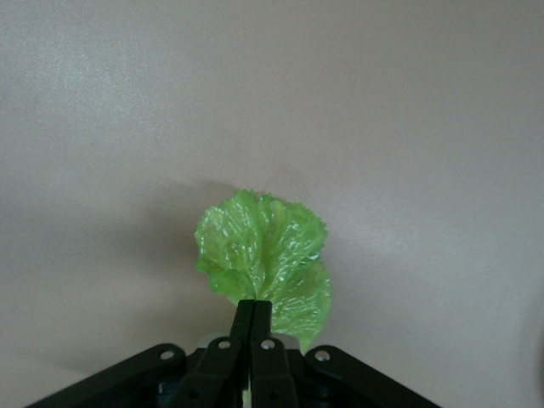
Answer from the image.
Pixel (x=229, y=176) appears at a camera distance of 22 cm.
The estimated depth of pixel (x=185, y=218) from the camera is 21 cm.
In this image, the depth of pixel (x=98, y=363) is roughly 21 cm.
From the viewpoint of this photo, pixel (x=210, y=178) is 21 cm away.
